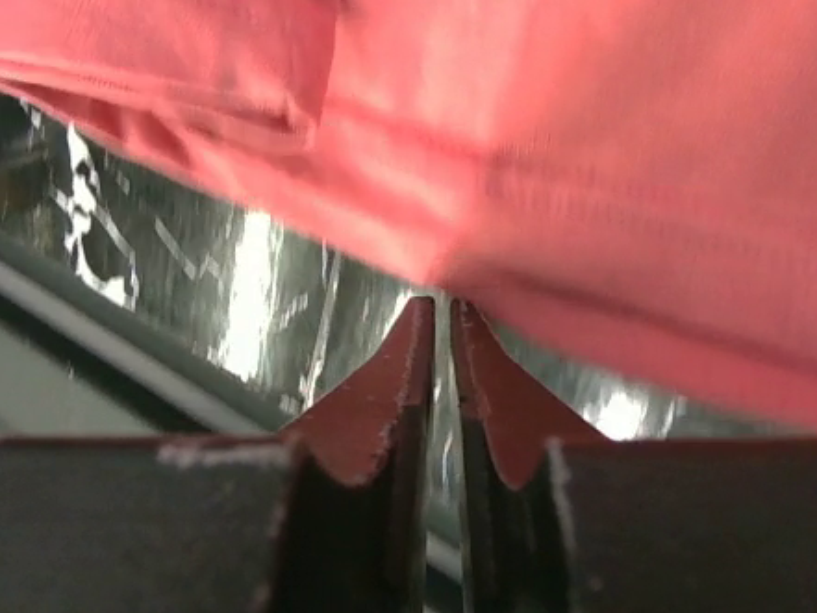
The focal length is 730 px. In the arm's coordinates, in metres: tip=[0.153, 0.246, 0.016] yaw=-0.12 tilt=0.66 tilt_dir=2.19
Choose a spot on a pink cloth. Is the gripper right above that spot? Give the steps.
Pink cloth: pixel (640, 58)
Spot straight below the gripper: (443, 313)
Error right in the picture ≈ 0.036 m
Error up in the picture ≈ 0.056 m
Picture right, in the arm's axes = (cos(yaw), sin(yaw)) = (cos(-0.12), sin(-0.12)) = (0.993, -0.120)
Picture up, in the arm's axes = (-sin(yaw), cos(yaw)) = (0.120, 0.993)
Move = error right · picture right + error up · picture up = 0.036 · (0.993, -0.120) + 0.056 · (0.120, 0.993) = (0.042, 0.051) m
New position = tip + move = (0.153, 0.246) + (0.042, 0.051) = (0.195, 0.297) m
Length of the move = √(0.042² + 0.051²) = 0.066 m
Lined up (within 0.02 m)? 0.066 ≥ 0.02, so no
